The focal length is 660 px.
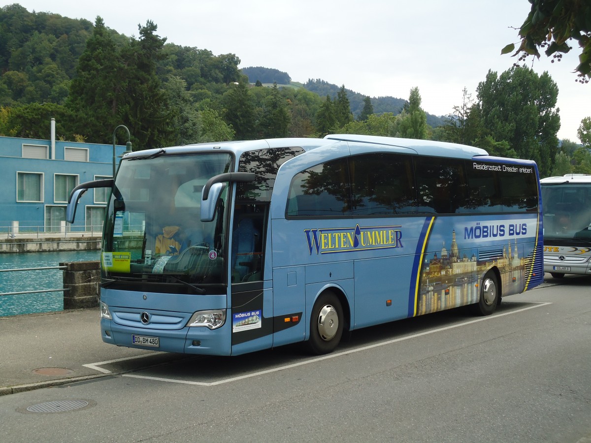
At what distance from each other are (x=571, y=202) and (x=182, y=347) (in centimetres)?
1540

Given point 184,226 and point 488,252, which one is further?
point 488,252

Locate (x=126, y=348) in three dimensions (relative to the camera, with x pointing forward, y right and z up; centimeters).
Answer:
(1084, -280, -210)

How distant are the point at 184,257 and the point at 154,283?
571mm

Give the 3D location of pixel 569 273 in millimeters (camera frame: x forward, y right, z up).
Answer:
(19672, 8216, -1560)

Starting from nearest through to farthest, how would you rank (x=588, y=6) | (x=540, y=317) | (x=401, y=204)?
1. (x=588, y=6)
2. (x=401, y=204)
3. (x=540, y=317)

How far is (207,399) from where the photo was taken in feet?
24.7

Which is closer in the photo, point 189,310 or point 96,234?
point 189,310

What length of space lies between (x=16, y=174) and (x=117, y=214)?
192 feet

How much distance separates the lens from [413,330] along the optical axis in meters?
12.7

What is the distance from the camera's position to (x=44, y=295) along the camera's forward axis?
102ft

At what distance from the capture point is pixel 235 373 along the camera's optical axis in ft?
29.8

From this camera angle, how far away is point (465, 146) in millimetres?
14031

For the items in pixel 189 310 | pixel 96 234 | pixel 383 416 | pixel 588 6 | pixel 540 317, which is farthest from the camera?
pixel 96 234

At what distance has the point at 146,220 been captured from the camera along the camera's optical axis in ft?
29.3

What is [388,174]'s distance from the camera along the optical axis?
1149 centimetres

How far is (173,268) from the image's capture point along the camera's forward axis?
28.5 ft

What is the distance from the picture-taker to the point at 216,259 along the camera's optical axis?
859 centimetres

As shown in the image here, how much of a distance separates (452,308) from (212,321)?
6.96 metres

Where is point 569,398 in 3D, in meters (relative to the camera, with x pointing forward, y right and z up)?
(7.60, 3.17, -2.05)

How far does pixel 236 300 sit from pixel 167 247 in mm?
1154

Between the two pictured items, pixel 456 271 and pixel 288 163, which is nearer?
pixel 288 163

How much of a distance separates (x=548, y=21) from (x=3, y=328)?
34.1 feet
